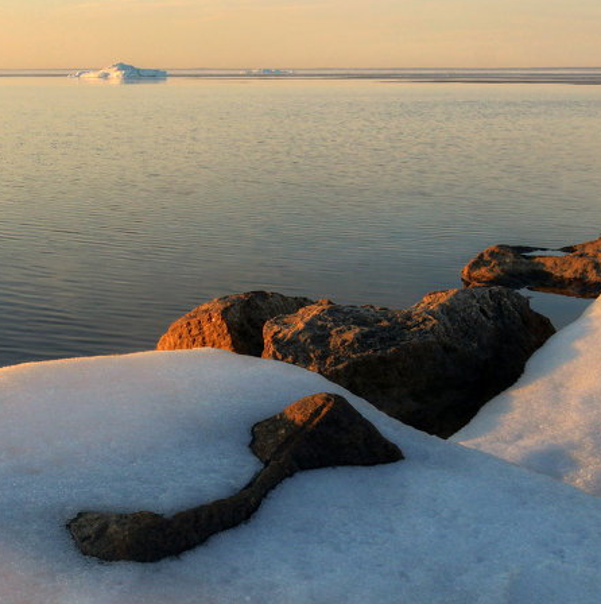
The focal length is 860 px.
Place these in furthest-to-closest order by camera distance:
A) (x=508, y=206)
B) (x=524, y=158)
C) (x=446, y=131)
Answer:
(x=446, y=131)
(x=524, y=158)
(x=508, y=206)

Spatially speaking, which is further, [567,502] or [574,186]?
[574,186]

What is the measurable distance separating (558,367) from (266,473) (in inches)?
228

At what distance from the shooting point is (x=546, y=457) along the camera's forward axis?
8930mm

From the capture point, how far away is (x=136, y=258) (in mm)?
18700

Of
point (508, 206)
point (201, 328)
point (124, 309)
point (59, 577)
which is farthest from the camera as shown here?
point (508, 206)

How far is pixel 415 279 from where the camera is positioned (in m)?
17.8

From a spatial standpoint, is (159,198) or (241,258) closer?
(241,258)

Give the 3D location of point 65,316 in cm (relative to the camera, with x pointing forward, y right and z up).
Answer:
(1456, -405, -24)

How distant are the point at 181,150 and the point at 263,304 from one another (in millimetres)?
29579

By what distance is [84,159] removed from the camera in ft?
116

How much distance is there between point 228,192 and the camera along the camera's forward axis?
27.4 meters

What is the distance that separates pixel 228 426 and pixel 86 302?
9147mm

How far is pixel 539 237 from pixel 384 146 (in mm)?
20009

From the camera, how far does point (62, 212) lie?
23.5 meters

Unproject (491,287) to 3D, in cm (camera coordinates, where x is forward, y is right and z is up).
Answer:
(1177, 255, 20)

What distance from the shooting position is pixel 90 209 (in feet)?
79.3

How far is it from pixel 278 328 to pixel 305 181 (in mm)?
20247

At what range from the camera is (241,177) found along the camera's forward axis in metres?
30.6

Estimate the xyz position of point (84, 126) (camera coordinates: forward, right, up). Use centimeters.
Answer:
(5294, -1362, 1109)

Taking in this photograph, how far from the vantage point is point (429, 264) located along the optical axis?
62.3 ft

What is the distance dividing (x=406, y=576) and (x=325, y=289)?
11617 millimetres

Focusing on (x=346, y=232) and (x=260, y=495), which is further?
(x=346, y=232)
